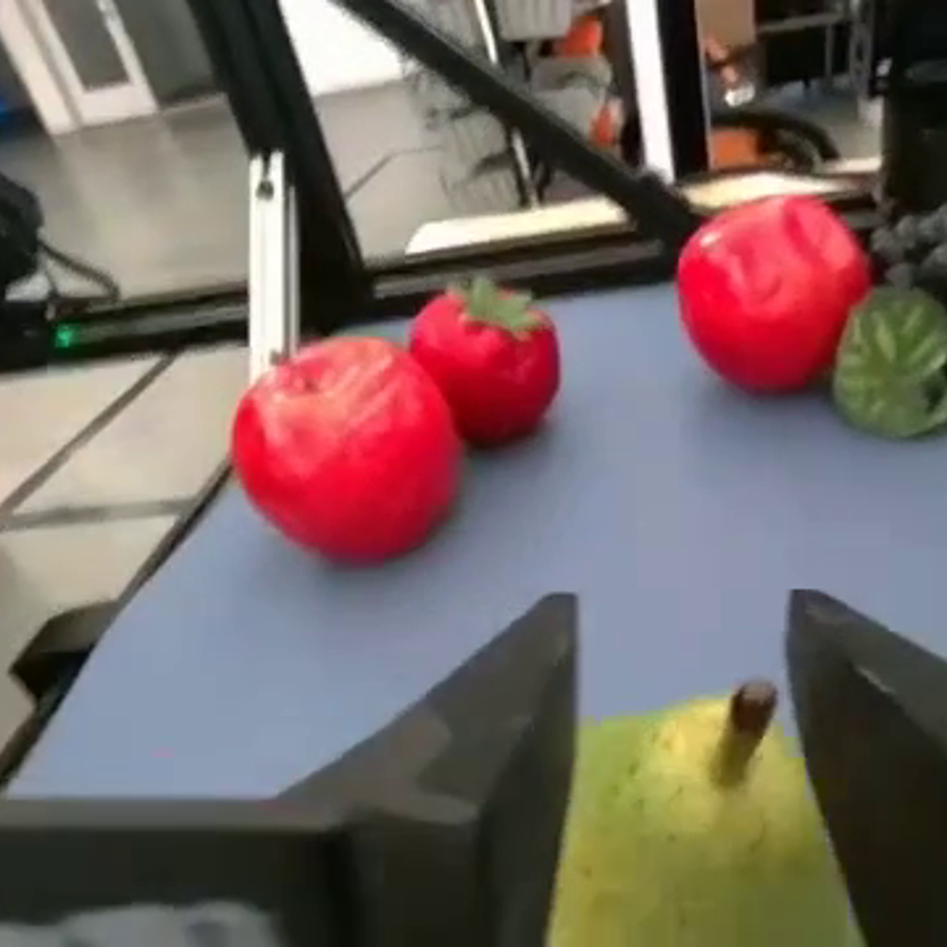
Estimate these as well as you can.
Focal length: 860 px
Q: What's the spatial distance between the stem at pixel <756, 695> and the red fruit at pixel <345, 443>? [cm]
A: About 21.4 cm.
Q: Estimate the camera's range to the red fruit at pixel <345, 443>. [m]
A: About 0.288 m.
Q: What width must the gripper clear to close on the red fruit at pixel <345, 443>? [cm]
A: About 7.9 cm.
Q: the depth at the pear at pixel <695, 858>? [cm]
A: About 10.9 cm.
